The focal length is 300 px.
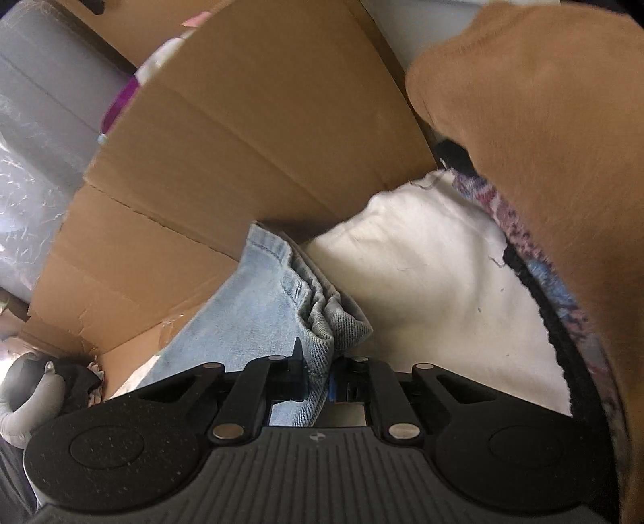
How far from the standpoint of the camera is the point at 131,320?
41.6 cm

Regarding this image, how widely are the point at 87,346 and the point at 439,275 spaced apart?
704 millimetres

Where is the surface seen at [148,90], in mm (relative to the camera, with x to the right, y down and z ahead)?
(-100, -106, 132)

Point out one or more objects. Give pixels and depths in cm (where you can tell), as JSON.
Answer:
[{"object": "white cloth", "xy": [434, 282], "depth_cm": 17.2}, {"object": "jeans", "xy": [290, 290]}, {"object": "tan garment", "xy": [543, 121]}]

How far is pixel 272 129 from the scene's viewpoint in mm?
175

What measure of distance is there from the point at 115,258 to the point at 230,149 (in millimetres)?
217

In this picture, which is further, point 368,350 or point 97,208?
point 97,208

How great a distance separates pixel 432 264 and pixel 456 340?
5.0cm

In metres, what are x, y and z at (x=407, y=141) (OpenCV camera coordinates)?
(0.063, -0.093, 0.193)

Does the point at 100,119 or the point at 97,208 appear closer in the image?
the point at 97,208

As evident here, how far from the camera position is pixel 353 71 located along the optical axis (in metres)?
0.146

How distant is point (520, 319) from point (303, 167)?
0.170m

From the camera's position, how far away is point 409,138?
19.1 centimetres

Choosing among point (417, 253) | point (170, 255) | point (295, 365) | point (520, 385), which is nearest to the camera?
point (295, 365)

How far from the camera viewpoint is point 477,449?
0.047 metres

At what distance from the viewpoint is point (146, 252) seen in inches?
10.99

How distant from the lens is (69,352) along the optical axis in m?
0.519

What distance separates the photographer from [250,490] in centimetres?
4.0
